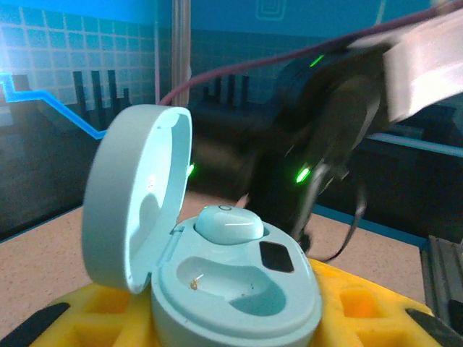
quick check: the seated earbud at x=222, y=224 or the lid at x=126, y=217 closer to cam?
The lid.
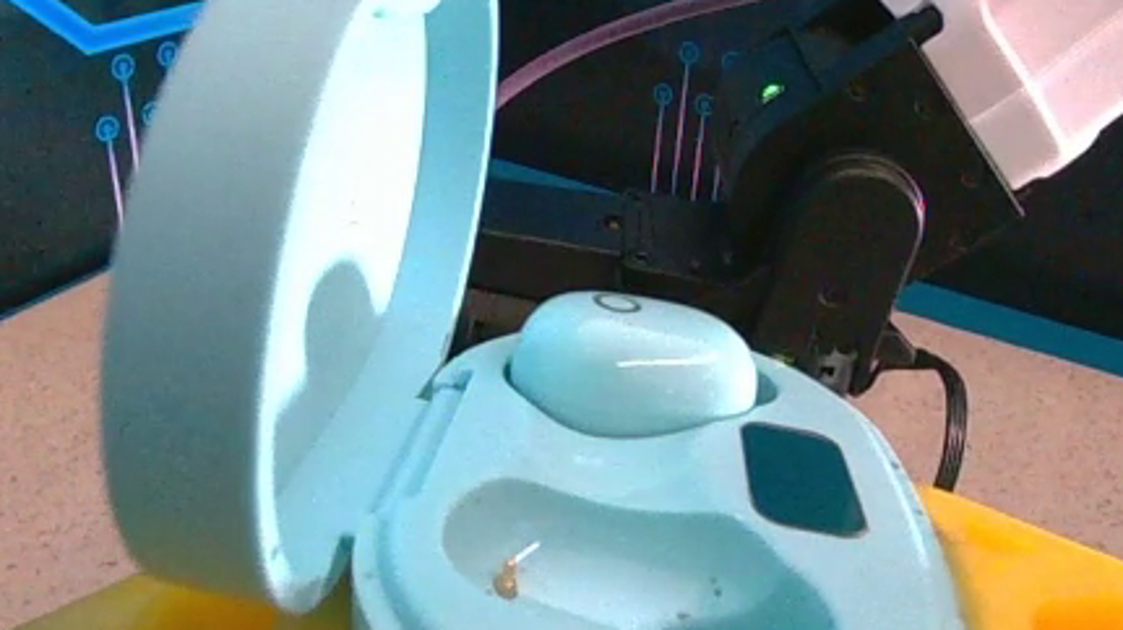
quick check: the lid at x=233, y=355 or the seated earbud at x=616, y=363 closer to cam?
The lid.
